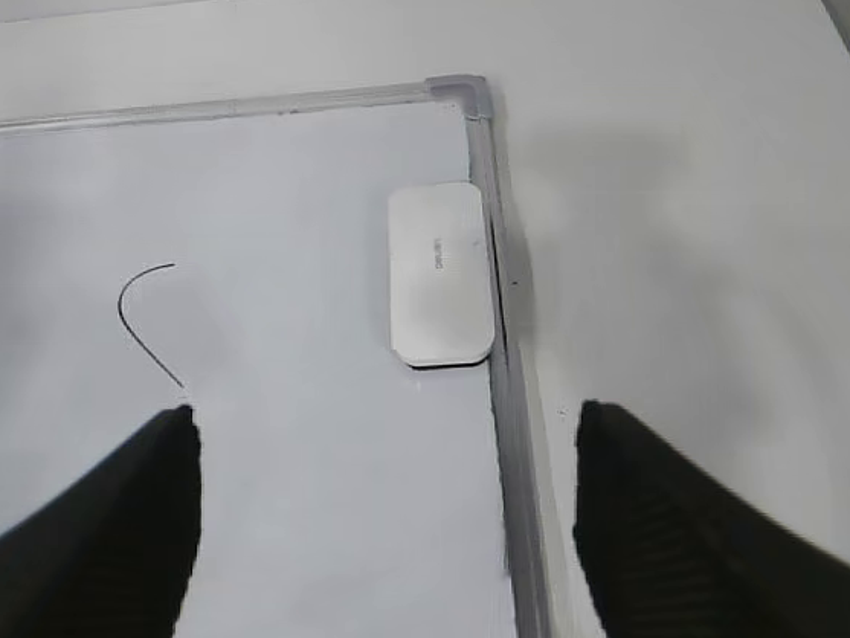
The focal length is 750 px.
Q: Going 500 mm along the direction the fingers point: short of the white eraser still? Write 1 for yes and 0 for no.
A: 0
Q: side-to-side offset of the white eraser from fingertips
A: 40 mm right
